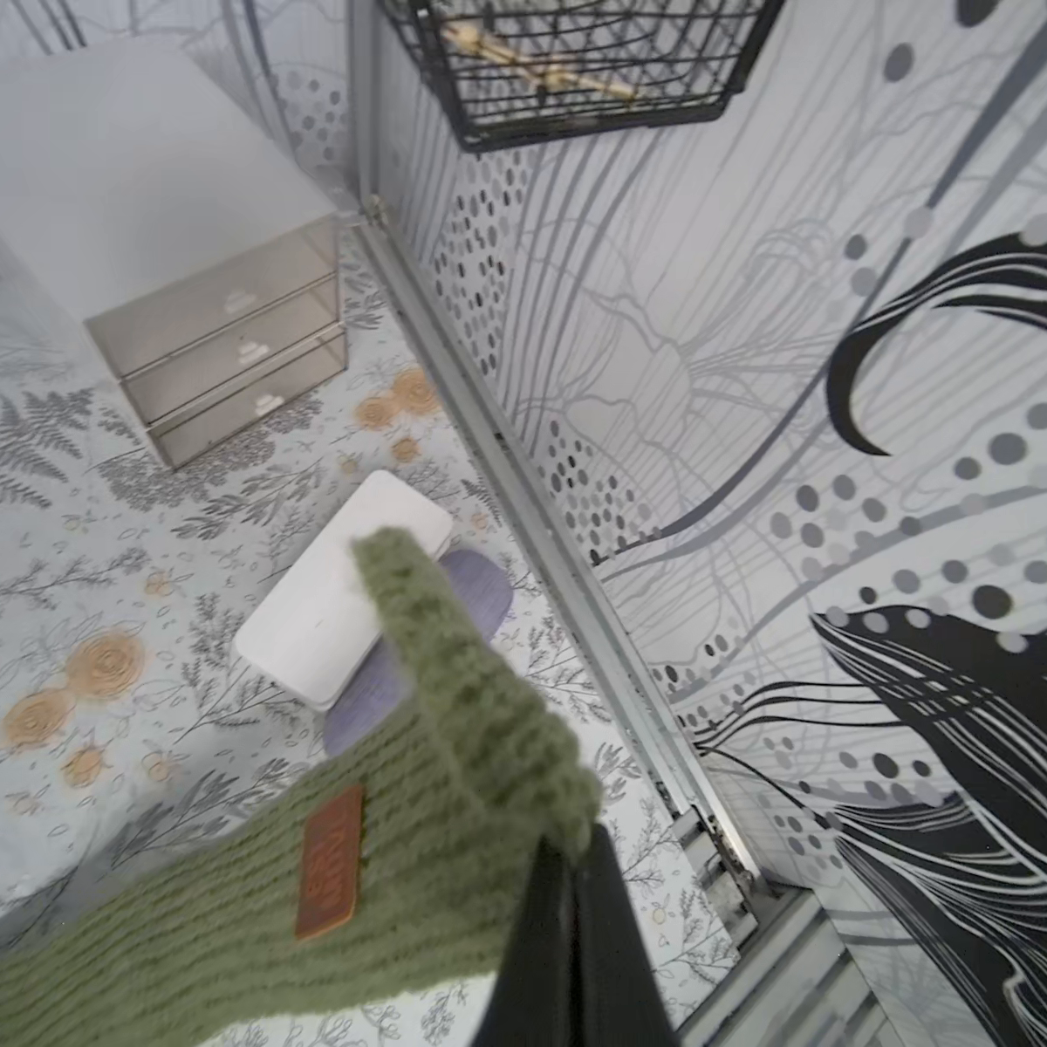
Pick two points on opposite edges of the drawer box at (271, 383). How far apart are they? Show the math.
True size ≈ 14.7 cm
Edges: (159, 449), (345, 341)
Apparent size = √((345 − 159)² + (449 − 341)²) = 215 px
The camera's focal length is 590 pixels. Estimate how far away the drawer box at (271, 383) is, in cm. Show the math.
Depth = focal length × true size / apparent size = 590 × 14.7 / 215 = 40.3 cm
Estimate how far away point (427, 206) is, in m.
0.562
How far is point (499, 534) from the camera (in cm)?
47.5
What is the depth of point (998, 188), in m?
0.202
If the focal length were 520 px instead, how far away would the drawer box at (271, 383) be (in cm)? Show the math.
Depth = focal length × true size / apparent size = 520 × 14.7 / 215 = 35.6 cm
